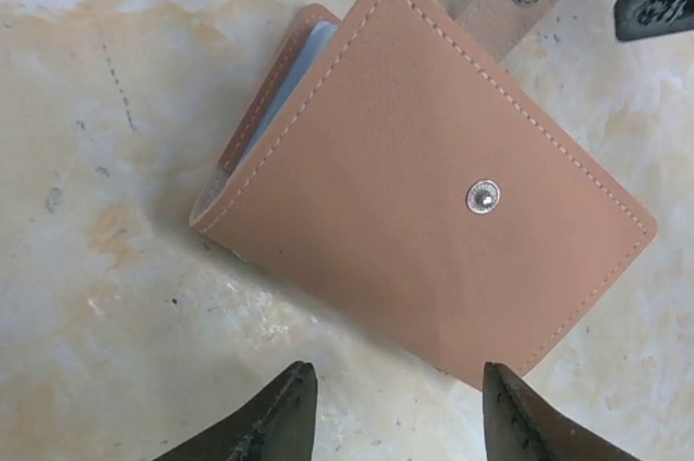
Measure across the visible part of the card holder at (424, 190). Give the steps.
Real span ≈ 11.7 cm
Edge pixels: (283, 44), (642, 252)
Span in pixels = √((642 − 283)² + (252 − 44)²) = 415 px
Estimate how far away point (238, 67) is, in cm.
16.5
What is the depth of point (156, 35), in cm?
15.3
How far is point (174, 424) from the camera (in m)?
0.155
